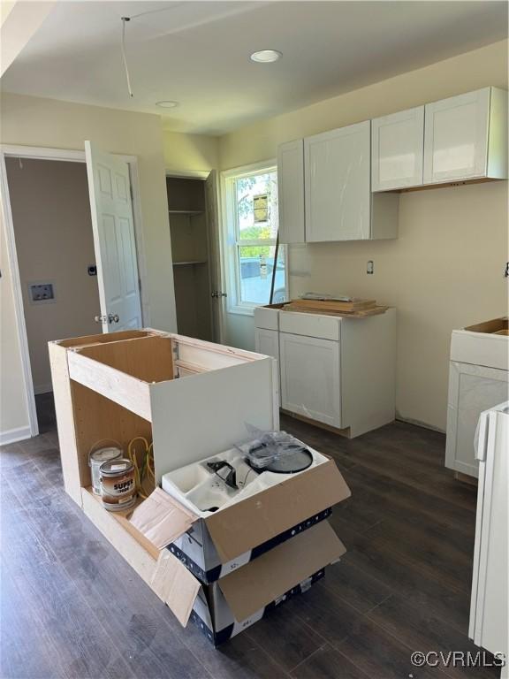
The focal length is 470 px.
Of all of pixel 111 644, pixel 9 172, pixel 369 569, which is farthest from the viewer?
pixel 9 172

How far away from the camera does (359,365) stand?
341cm

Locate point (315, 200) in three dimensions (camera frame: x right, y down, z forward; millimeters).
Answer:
(476, -1079, 3633)

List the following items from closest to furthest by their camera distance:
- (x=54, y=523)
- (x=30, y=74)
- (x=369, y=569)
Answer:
(x=369, y=569) < (x=54, y=523) < (x=30, y=74)

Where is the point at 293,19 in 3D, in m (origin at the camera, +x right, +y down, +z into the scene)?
(0.20, -1.59, 2.34)

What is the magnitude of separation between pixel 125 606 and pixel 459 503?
1.77 m

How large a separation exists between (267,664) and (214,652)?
0.20m

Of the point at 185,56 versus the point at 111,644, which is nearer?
the point at 111,644

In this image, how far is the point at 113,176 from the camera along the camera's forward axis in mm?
3512

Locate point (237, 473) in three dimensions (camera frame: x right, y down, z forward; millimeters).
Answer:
(-68, 525, 1838)

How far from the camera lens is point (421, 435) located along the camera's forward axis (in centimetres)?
344

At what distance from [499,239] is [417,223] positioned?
0.61 meters

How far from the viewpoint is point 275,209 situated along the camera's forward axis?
4.54m

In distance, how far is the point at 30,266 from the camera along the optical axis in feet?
15.7

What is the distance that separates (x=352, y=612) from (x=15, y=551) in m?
1.61

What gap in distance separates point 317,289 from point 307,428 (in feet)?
4.13

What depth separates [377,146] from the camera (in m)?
3.17

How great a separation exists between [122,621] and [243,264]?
3793 mm

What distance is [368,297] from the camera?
3777 mm

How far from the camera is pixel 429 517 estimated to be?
2.43 meters

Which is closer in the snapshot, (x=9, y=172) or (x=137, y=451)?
(x=137, y=451)

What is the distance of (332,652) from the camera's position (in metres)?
1.66

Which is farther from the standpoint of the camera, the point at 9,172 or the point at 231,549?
the point at 9,172
